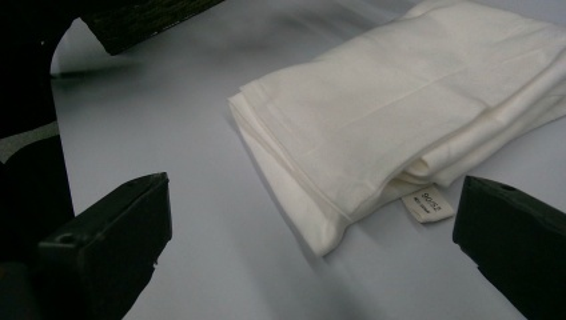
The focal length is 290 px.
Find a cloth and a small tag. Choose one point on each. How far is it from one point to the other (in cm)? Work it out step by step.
Cloth: at (370, 123), depth ≈ 17.7 cm
Small tag: at (427, 204), depth ≈ 16.4 cm
Gap across the image ≈ 5.6 cm
Depth gap = 17.7 - 16.4 = 1.3 cm
Total distance = √(gap across the image² + depth gap²) = √(5.6² + 1.3²) = 5.7 cm
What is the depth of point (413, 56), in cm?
20.6
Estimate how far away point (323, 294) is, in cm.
15.1
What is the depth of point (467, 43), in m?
0.200
